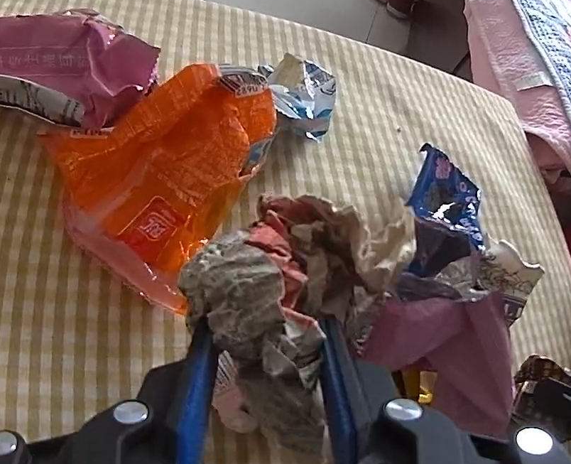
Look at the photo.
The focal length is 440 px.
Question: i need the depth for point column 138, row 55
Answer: ~18.6 cm

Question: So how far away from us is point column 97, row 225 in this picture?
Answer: ~18.4 cm

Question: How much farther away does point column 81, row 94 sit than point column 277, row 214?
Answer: ~5.6 cm

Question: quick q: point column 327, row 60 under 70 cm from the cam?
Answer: yes

